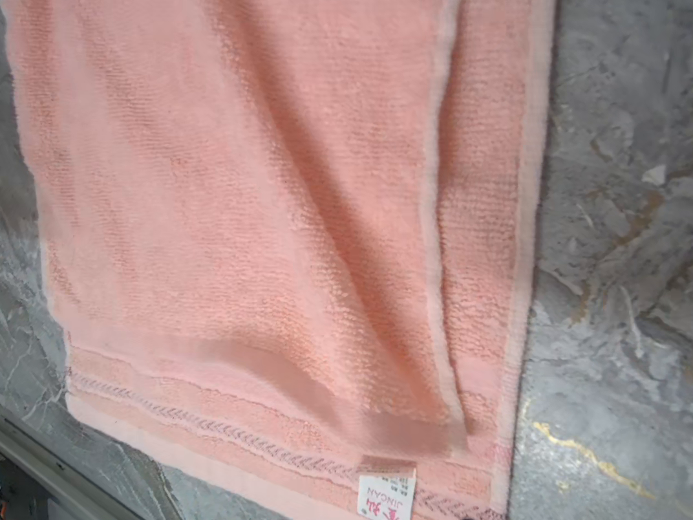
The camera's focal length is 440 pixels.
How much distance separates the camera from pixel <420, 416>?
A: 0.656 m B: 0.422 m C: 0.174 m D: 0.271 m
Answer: C
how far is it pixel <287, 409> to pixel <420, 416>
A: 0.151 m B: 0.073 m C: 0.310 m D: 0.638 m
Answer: B
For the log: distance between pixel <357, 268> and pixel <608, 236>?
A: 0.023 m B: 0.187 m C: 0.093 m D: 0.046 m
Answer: C
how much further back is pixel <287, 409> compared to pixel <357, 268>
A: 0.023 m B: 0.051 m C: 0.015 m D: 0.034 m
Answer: D
